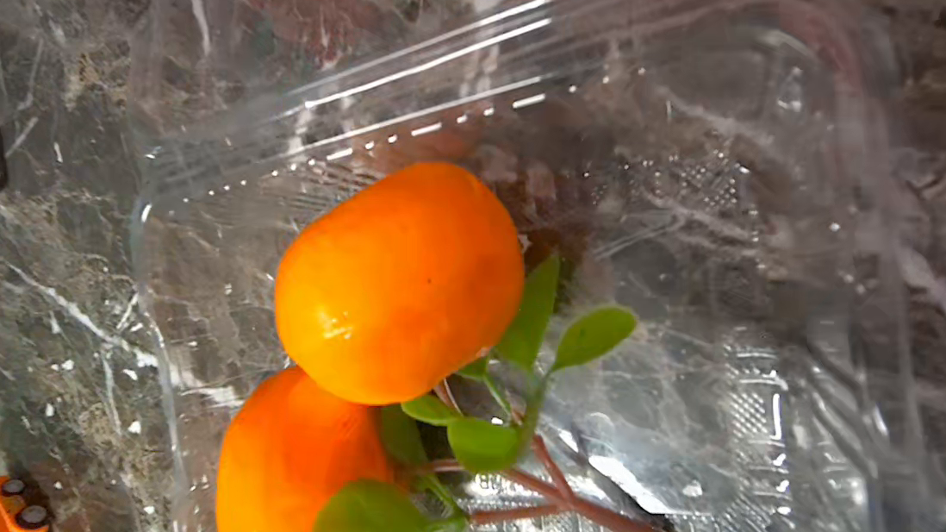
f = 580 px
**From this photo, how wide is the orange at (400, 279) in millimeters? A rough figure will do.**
56

